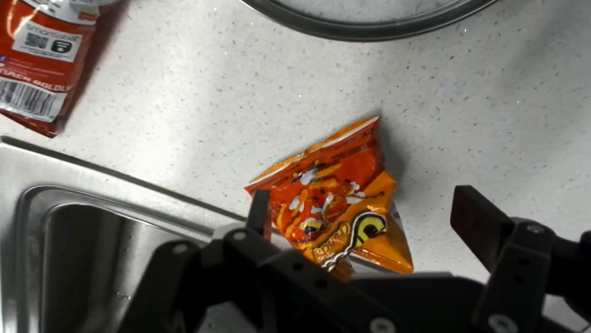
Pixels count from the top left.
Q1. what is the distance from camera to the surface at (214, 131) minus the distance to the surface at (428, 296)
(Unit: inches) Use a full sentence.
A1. From the camera, the surface at (214, 131) is more distant than the surface at (428, 296) by 7.3 in.

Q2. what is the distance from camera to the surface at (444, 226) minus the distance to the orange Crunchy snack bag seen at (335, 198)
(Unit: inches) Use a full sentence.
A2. From the camera, the surface at (444, 226) is more distant than the orange Crunchy snack bag seen at (335, 198) by 2.3 in.

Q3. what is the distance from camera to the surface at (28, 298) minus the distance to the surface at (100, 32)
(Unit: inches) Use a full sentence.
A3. From the camera, the surface at (28, 298) is more distant than the surface at (100, 32) by 5.9 in.

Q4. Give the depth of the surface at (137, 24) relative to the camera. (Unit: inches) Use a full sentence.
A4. Along the camera's viewing axis, the surface at (137, 24) is 9.2 in out.

